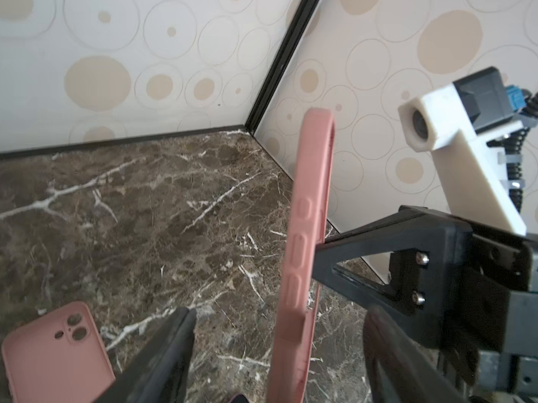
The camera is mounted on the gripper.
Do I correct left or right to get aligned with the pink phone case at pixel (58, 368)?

Left, as far as I can tell.

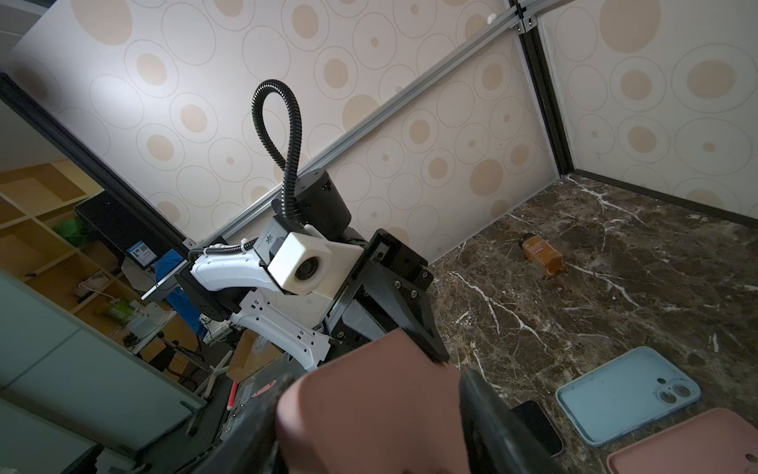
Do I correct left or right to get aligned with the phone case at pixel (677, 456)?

Right, as far as I can tell.

